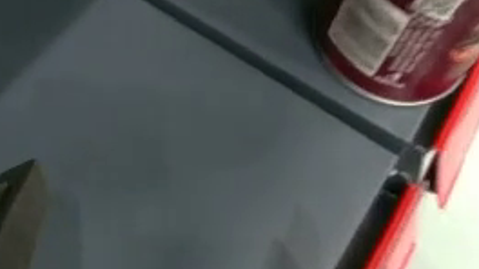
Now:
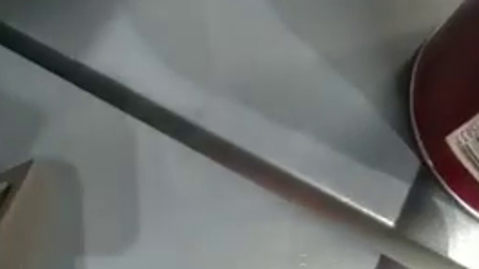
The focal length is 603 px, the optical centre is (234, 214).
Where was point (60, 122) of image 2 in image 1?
[100, 1]
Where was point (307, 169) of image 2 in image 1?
[245, 44]
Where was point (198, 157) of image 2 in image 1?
[180, 29]
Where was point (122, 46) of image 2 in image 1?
out of view
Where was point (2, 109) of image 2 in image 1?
out of view
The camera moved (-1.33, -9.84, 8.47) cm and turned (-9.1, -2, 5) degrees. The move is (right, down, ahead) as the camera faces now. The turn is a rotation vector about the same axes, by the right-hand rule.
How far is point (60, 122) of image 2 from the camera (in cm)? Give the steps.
In image 1: (100, 1)
Lens distortion: small
Corrected for the turn = (100, 1) rotated by (9.1, 2, -5) degrees = (90, -99)
Shift in y = -99 − 122 = -221 px
Pixels from centre = -99 − 214 = -313 px
Depth = (focal length × move down − pixels from centre × move ahead) ÷ shift = (603 × (-9.84) − (-313) × 8.47) ÷ (-221) = (-5933.52 − (-2651.11)) ÷ (-221) = -3282.41 ÷ (-221) = 14.9 cm
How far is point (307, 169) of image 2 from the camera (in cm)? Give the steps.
In image 1: (245, 44)
Lens distortion: small
Corrected for the turn = (245, 44) rotated by (9.1, 2, -5) degrees = (247, -67)
Shift in y = -67 − 169 = -236 px
Pixels from centre = -67 − 214 = -281 px
Depth = (focal length × move down − pixels from centre × move ahead) ÷ shift = (603 × (-9.84) − (-281) × 8.47) ÷ (-236) = (-5933.52 − (-2380.07)) ÷ (-236) = -3553.45 ÷ (-236) = 15.1 cm
